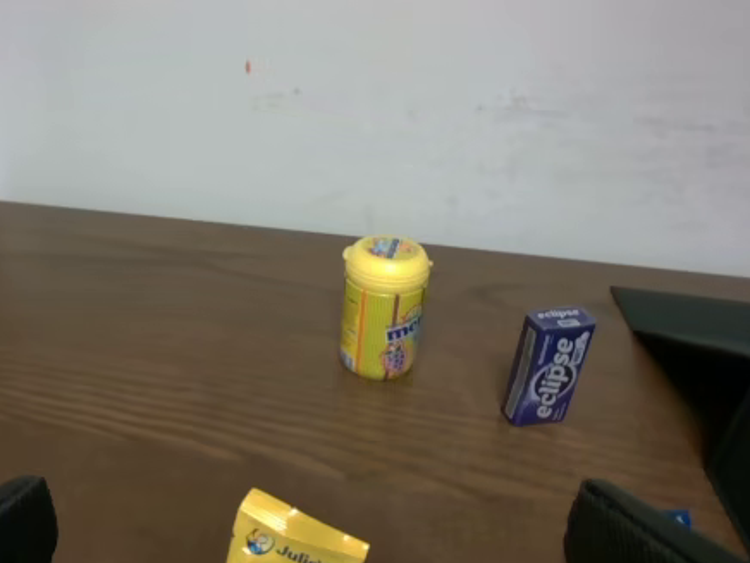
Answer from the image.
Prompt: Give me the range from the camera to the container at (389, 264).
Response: 35.2 centimetres

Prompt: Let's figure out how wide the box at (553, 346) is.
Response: 4.0 centimetres

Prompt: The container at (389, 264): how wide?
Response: 5.2 centimetres

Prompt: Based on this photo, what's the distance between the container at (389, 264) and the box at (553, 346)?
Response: 10.8 centimetres

